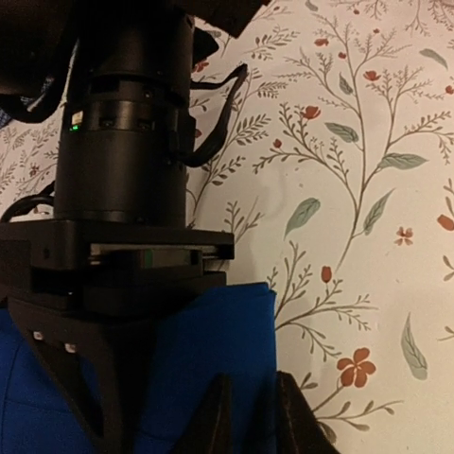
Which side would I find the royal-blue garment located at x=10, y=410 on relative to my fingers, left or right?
left
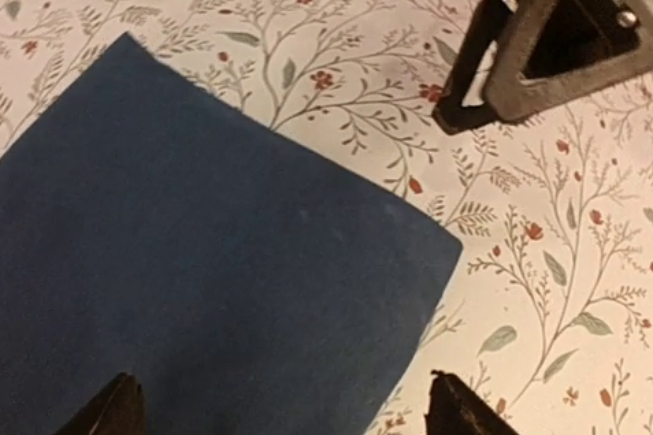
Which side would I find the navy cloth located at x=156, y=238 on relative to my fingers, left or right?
left
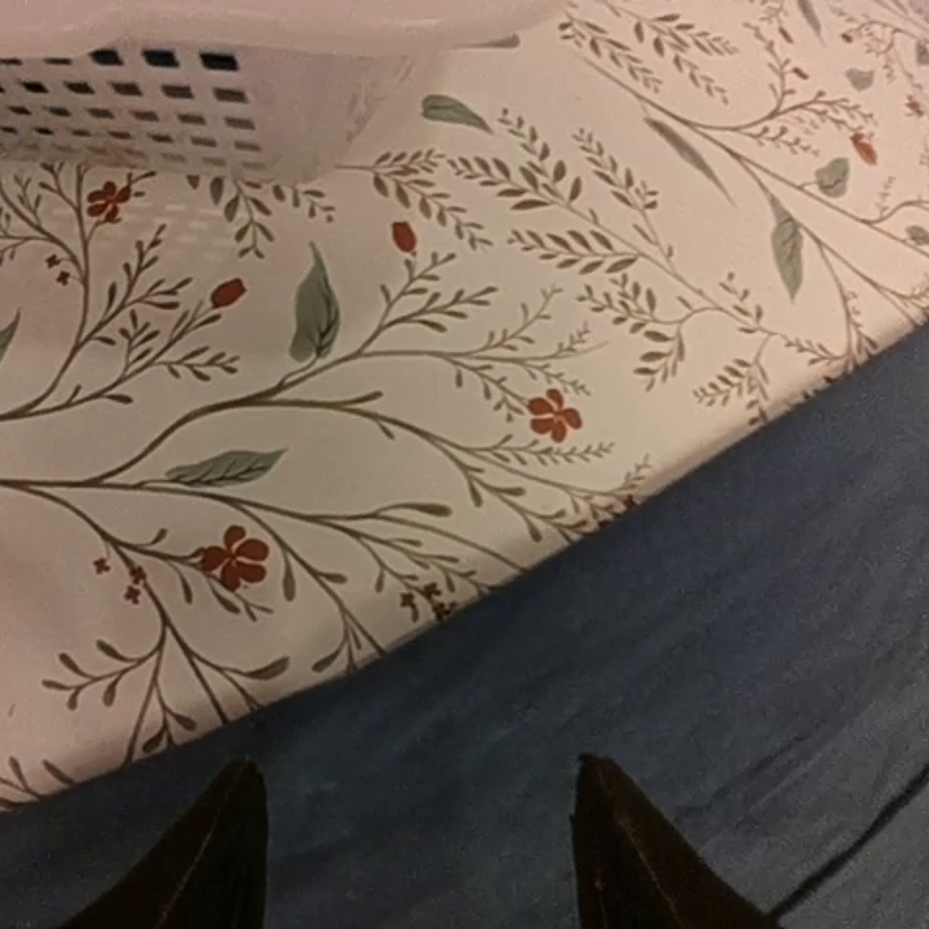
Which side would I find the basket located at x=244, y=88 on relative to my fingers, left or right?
left
